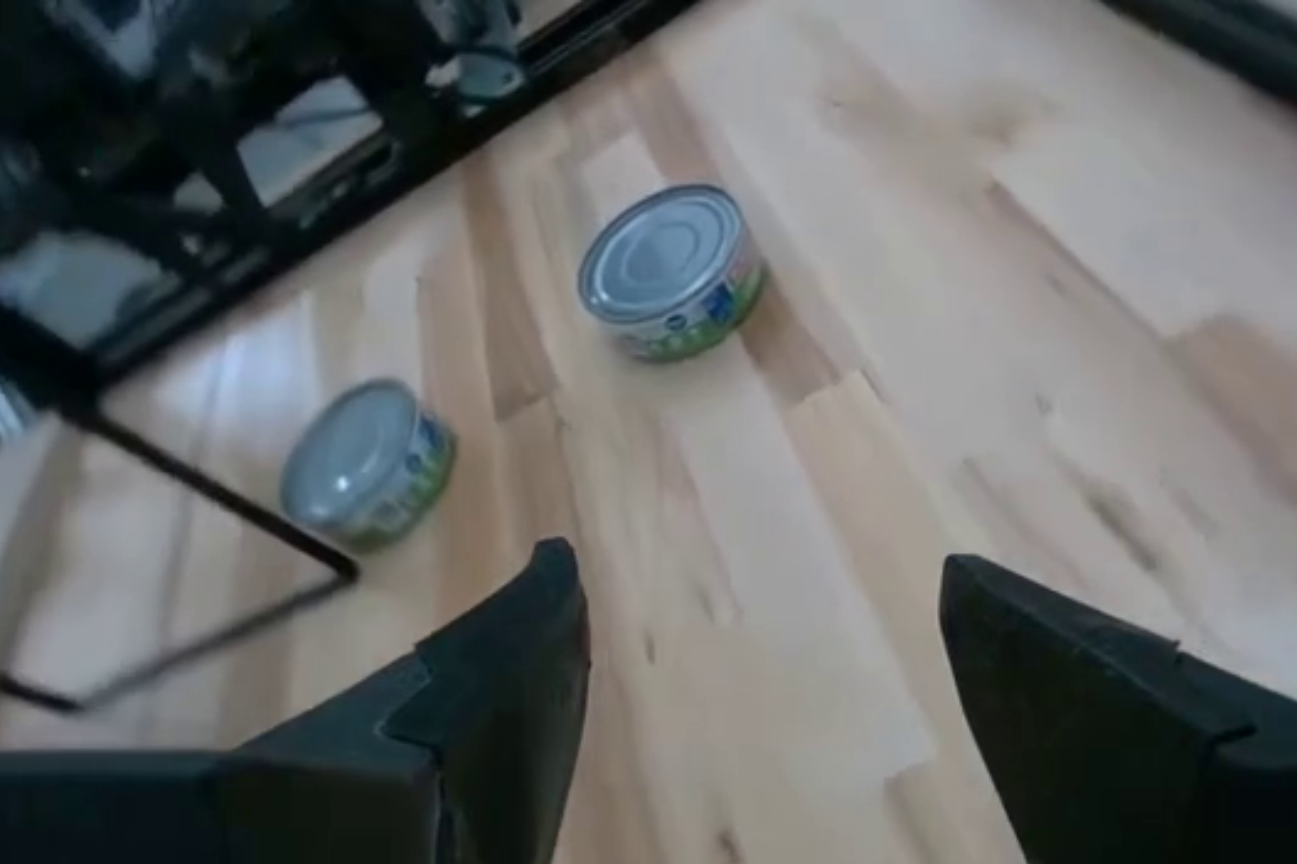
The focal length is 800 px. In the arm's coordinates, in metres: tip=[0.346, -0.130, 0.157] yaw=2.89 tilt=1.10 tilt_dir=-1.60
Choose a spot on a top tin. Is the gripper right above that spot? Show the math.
Top tin: at (663, 254)
Going straight down, the gripper lands at: (962, 854)
Error right in the picture ≈ -0.078 m
Error up in the picture ≈ 0.252 m
Picture right, in the arm's axes = (cos(yaw), sin(yaw)) = (cos(2.89), sin(2.89)) = (-0.969, 0.249)
Picture up, in the arm's axes = (-sin(yaw), cos(yaw)) = (-0.249, -0.969)
Move = error right * picture right + error up * picture up = -0.078 * (-0.969, 0.249) + 0.252 * (-0.249, -0.969) = (0.013, -0.264) m
Target = tip + move = (0.346, -0.130) + (0.013, -0.264) = (0.359, -0.394) m
Distance to move = sqrt(0.013^2 + (-0.264)^2) = 0.264 m
Lined up (within 0.02 m)? 0.264 >= 0.02, so no
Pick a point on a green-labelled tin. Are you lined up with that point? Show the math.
Green-labelled tin: at (367, 471)
Going straight down, the gripper lands at: (962, 854)
Error right in the picture ≈ -0.239 m
Error up in the picture ≈ 0.181 m
Picture right, in the arm's axes = (cos(yaw), sin(yaw)) = (cos(2.89), sin(2.89)) = (-0.969, 0.249)
Picture up, in the arm's axes = (-sin(yaw), cos(yaw)) = (-0.249, -0.969)
Move = error right * picture right + error up * picture up = -0.239 * (-0.969, 0.249) + 0.181 * (-0.249, -0.969) = (0.187, -0.235) m
Target = tip + move = (0.346, -0.130) + (0.187, -0.235) = (0.533, -0.365) m
Distance to move = sqrt(0.187^2 + (-0.235)^2) = 0.300 m
Lined up (within 0.02 m)? 0.300 >= 0.02, so no
